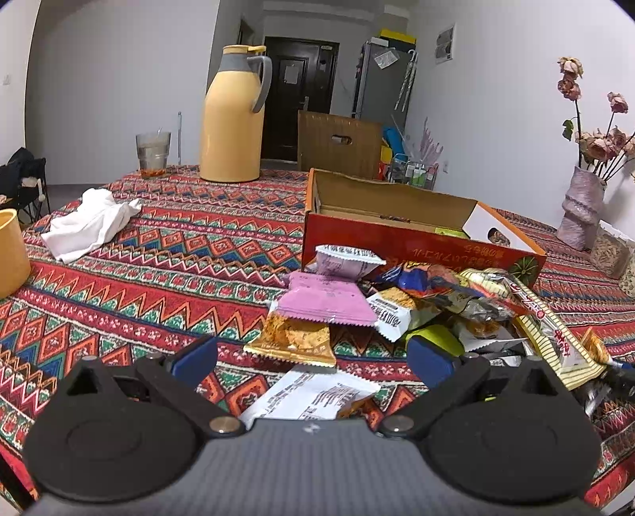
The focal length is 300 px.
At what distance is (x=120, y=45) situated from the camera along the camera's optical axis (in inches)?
72.63

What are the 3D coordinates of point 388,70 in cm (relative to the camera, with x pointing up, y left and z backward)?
(199.2, -76.7, -248.3)

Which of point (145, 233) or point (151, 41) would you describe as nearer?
point (145, 233)

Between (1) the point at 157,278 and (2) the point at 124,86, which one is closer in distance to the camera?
(1) the point at 157,278

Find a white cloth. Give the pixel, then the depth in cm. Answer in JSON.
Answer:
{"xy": [91, 222], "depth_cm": 30.0}

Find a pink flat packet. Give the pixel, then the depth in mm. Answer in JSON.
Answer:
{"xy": [326, 298], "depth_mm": 224}

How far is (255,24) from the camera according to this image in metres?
3.045

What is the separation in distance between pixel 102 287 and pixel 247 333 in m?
0.163

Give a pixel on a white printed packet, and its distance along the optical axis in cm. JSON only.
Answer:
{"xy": [314, 393], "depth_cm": 17.0}

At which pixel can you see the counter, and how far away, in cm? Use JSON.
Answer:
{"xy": [167, 278], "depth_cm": 27.6}

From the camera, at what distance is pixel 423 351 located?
120 mm

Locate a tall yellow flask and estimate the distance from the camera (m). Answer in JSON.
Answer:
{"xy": [232, 119], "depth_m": 0.533}

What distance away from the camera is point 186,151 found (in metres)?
2.503

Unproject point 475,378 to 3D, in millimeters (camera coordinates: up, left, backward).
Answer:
(-34, -50, -76)

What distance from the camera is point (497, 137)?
48.53 inches

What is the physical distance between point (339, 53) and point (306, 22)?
0.749 metres

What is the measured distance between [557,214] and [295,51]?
4473mm

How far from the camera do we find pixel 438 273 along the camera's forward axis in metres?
0.195

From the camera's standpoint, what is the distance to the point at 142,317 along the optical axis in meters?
0.221

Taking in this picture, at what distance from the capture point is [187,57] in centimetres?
202.8

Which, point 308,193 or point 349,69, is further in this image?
point 349,69

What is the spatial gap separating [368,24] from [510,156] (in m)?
3.967

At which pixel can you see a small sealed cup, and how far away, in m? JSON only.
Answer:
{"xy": [345, 260], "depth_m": 0.250}
